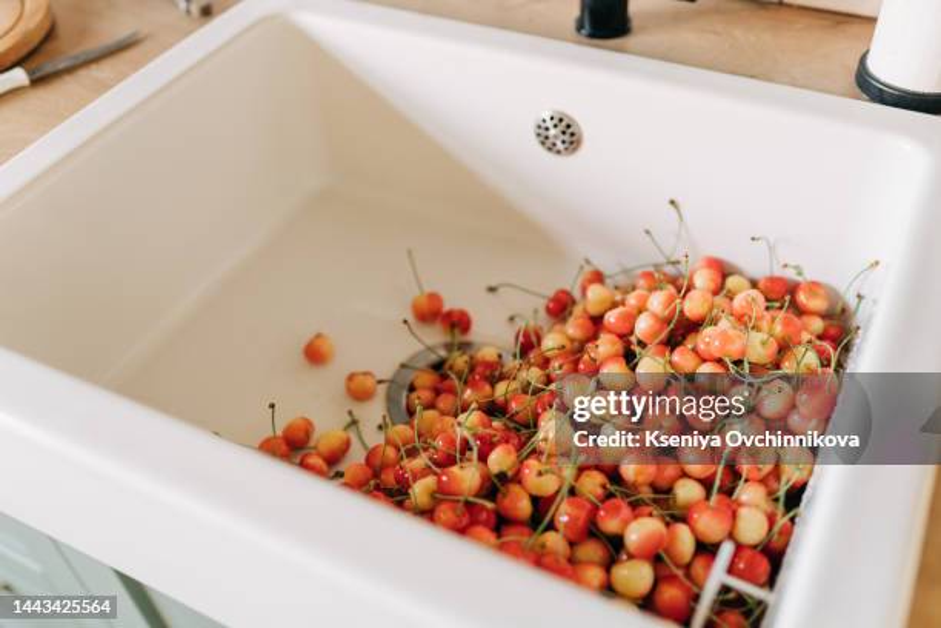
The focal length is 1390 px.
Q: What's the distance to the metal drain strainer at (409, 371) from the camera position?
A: Looks like 976 millimetres.
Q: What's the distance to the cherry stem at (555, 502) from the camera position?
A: Looks like 767 millimetres.
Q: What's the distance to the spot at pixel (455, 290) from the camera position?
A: Looks like 1033 millimetres.
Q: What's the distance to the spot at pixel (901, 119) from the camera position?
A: Looks like 878 millimetres.
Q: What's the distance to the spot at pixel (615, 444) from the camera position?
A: Looks like 823 millimetres.
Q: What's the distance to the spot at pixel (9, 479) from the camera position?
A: Looks like 759 millimetres.
